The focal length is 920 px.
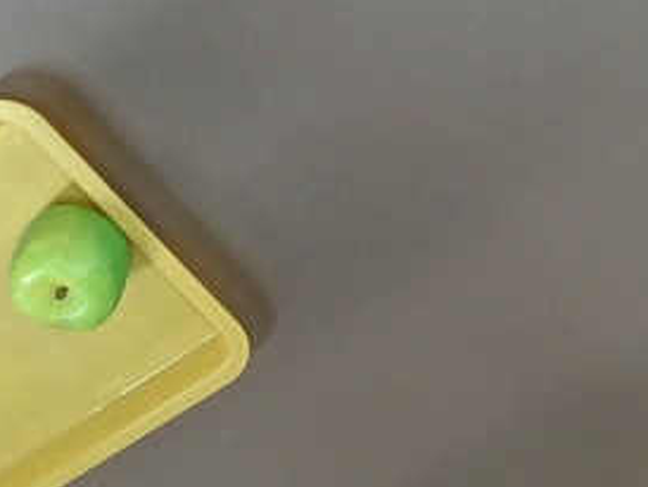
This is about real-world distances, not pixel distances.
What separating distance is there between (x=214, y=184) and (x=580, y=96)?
24.0 cm

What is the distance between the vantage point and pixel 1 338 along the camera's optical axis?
669mm

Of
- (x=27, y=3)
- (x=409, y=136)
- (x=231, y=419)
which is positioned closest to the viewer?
(x=27, y=3)

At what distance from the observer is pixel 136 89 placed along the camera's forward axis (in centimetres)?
57.8

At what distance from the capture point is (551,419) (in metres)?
0.730

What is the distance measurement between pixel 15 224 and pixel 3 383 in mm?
143

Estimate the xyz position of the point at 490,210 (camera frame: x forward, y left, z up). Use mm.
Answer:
(635, -110, 23)

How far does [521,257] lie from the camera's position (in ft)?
2.150

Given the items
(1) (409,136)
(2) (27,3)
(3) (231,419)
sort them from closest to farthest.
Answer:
(2) (27,3) < (1) (409,136) < (3) (231,419)

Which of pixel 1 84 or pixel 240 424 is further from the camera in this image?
pixel 240 424

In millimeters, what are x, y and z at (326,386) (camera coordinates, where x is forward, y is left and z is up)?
(708, 0, -107)

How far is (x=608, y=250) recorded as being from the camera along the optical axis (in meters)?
0.655

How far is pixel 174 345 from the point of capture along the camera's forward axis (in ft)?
2.232

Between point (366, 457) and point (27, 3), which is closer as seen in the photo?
point (27, 3)

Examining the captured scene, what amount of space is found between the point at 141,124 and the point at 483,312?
0.909ft

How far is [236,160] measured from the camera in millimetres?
608

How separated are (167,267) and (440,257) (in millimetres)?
189

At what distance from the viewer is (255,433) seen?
0.729m

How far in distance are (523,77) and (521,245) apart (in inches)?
4.84

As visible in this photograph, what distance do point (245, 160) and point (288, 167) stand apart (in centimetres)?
2.9

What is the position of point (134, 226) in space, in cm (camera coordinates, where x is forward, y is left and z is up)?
(60.1, 12.6, 1.1)

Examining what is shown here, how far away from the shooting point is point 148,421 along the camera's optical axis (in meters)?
0.679
